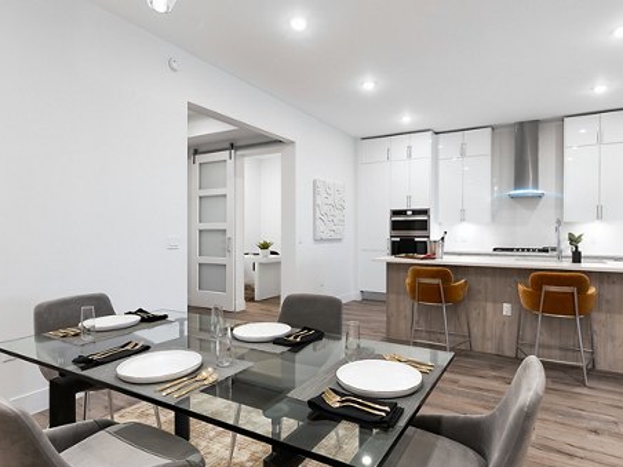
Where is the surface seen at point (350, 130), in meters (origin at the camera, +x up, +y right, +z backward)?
(1.64, 0.64, -6.15)

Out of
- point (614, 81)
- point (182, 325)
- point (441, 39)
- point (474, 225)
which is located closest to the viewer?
point (182, 325)

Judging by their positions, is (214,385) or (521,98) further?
(521,98)

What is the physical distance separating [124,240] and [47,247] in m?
0.52

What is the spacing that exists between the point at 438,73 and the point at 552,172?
284cm

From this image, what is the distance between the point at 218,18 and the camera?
10.0ft

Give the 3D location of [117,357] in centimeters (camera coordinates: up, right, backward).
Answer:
(-48, -74, -151)

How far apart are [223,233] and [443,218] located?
3475 mm

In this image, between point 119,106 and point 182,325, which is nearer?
point 182,325

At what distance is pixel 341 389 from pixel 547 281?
2494 millimetres

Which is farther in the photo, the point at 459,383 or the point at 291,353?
the point at 459,383

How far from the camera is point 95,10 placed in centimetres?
291

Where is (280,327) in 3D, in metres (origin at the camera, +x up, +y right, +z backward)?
(-0.46, -0.15, -1.86)

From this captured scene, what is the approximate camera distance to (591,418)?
235 centimetres

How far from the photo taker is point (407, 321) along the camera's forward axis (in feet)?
13.4

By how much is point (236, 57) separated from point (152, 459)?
337 centimetres

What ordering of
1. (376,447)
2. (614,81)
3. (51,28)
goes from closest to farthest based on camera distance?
(376,447)
(51,28)
(614,81)

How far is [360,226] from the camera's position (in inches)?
260

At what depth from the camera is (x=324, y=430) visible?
3.23 ft

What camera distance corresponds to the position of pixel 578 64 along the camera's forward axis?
11.9ft

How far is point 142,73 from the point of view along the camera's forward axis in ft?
10.5

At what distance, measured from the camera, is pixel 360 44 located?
133 inches

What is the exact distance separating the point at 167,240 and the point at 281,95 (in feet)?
7.53
